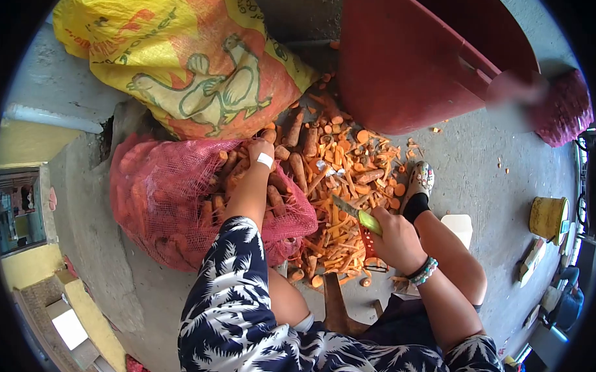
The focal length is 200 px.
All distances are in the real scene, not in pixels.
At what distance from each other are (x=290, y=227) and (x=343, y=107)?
44.4 cm

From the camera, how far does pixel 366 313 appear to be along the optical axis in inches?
27.05

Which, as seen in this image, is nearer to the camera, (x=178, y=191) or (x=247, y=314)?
(x=247, y=314)

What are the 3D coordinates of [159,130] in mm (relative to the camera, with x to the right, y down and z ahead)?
(-656, -268, 749)

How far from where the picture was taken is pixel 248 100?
0.454 meters

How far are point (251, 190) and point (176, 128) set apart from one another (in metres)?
0.328

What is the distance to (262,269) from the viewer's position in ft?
0.767

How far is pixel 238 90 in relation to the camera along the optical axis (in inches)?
16.47

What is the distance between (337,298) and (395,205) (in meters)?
0.371

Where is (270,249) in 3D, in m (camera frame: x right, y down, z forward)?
(-0.079, 0.181, 0.542)

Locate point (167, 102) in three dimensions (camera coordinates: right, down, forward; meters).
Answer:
(-0.308, -0.200, 0.366)

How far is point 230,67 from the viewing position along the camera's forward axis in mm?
403

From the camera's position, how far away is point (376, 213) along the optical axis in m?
0.297

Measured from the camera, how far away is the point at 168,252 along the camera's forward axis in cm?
45.0

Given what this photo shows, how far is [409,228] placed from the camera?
0.265m

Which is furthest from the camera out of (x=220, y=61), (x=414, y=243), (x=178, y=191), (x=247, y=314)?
(x=178, y=191)

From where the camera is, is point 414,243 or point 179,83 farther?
point 179,83

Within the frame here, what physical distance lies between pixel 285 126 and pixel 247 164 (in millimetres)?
226

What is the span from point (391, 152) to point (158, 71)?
2.425 feet

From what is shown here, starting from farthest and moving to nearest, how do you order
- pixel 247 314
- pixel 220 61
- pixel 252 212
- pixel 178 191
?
pixel 178 191 → pixel 220 61 → pixel 252 212 → pixel 247 314

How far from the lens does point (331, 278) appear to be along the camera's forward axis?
0.648 m

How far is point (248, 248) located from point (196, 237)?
275 millimetres

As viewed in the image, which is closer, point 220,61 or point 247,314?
point 247,314
